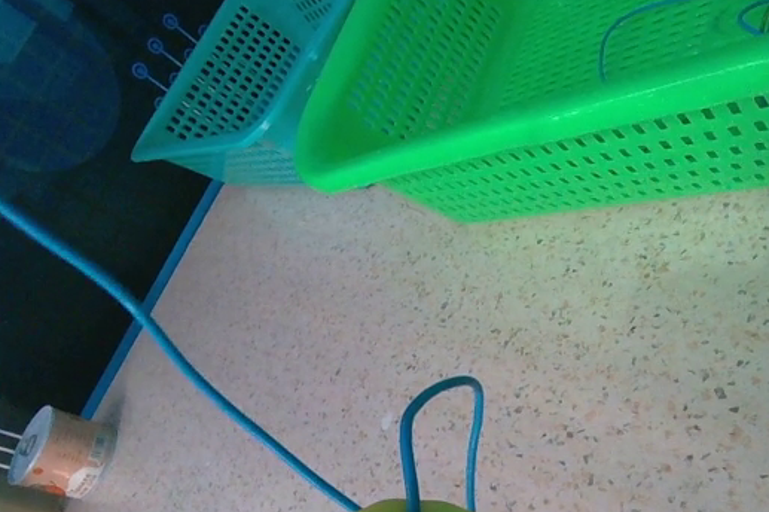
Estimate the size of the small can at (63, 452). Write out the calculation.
Real size ≈ 7.1 cm
Edges: (50, 491), (76, 415)
Size in pixels = √((76 - 50)² + (491 - 415)²) = 80 px
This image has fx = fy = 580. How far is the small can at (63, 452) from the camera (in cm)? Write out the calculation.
Distance from the camera = focal length × real size / size in pixels = 580 × 7.1 / 80 = 51.5 cm
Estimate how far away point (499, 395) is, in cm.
27.0
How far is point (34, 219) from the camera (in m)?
0.650
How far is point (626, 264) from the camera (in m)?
0.254
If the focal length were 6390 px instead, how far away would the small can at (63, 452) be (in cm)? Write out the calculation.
Distance from the camera = focal length × real size / size in pixels = 6390 × 7.1 / 80 = 567.1 cm
